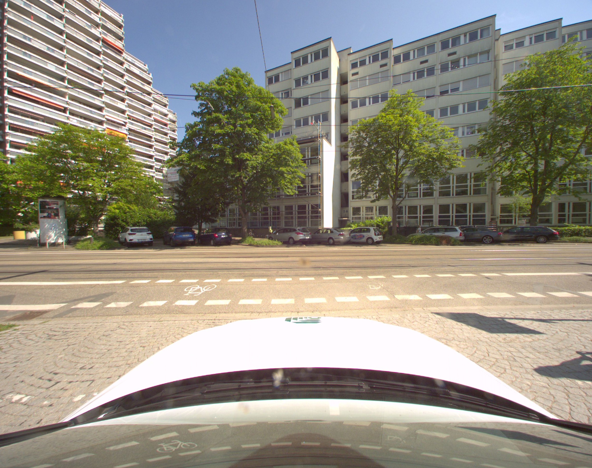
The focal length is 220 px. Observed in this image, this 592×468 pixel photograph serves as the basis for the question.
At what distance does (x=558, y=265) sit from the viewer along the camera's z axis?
8.14 m

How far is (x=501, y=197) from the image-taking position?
29.0 meters

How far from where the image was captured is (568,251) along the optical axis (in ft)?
38.4

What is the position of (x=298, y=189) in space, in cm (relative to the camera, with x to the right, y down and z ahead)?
(-18, -615, 3168)

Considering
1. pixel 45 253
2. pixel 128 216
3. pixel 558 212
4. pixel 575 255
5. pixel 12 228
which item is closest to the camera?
pixel 575 255

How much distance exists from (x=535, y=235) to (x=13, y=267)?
32232 millimetres

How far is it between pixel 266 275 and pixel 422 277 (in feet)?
15.6

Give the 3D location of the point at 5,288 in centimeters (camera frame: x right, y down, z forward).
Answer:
(-794, 148, 597)

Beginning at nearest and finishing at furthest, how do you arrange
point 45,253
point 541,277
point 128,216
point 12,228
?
1. point 541,277
2. point 45,253
3. point 128,216
4. point 12,228

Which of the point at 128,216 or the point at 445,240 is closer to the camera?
the point at 445,240

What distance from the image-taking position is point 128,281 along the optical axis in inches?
259

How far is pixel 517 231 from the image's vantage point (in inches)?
741

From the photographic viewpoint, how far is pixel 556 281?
597cm

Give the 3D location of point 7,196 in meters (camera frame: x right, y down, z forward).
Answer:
(-38.26, -4.63, 29.00)

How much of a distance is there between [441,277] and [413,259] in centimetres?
331

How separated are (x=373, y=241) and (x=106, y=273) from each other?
16516 mm

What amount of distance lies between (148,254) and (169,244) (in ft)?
24.2

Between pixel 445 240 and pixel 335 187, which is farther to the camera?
pixel 335 187

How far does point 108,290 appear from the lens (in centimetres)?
572

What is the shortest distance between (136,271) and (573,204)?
49.3 metres

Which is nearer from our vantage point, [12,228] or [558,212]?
[558,212]

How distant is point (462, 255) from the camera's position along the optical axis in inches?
435

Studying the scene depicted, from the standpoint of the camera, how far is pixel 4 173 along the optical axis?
2871 cm
